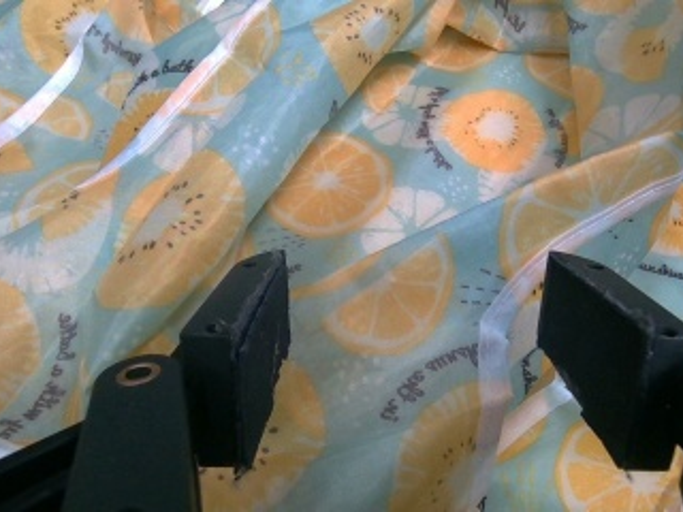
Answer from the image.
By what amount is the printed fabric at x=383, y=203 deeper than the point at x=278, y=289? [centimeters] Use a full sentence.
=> Along the depth axis, the printed fabric at x=383, y=203 lies beyond the point at x=278, y=289 by 9.6 cm.
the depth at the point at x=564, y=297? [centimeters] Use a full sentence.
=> The camera sees the point at x=564, y=297 at a depth of 9.0 cm.
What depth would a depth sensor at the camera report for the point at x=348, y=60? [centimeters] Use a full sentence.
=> From the lens, the point at x=348, y=60 is about 16.6 cm away.
